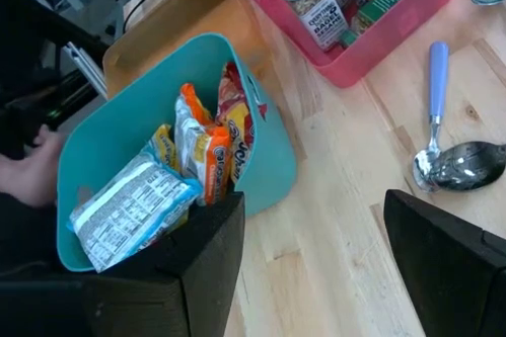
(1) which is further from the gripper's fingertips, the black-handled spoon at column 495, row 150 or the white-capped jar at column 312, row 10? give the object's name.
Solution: The white-capped jar
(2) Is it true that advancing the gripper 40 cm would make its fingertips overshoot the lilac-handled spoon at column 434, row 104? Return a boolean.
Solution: True
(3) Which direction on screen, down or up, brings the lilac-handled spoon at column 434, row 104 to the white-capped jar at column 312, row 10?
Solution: Up
